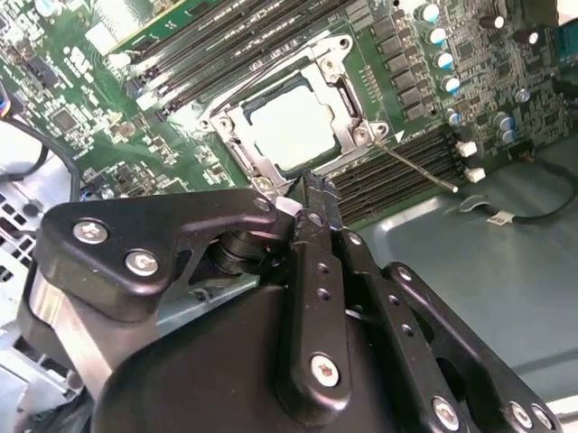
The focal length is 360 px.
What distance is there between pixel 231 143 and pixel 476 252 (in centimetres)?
15.6

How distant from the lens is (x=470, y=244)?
207 millimetres

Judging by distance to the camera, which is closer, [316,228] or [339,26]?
[316,228]

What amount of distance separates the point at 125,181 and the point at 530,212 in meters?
0.249

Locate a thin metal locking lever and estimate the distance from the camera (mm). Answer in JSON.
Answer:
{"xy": [415, 167], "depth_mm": 233}

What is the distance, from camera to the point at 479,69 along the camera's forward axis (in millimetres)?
203

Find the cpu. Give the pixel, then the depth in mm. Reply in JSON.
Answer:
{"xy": [293, 126], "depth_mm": 213}

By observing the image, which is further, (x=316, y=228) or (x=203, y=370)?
(x=316, y=228)

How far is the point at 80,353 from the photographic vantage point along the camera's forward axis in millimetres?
65

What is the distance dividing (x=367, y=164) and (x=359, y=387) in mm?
180

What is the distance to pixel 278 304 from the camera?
0.266ft

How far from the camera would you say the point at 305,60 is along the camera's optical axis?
0.653ft

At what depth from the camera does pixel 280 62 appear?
7.87 inches

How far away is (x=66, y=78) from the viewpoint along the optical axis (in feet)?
0.673

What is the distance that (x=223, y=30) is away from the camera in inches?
7.46

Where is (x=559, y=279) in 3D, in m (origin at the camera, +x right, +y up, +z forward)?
(0.126, -0.030, 0.164)

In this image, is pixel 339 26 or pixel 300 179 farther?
pixel 339 26

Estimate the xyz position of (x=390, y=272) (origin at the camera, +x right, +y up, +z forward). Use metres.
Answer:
(0.033, -0.019, 0.115)

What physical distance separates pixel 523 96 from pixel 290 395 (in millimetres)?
227
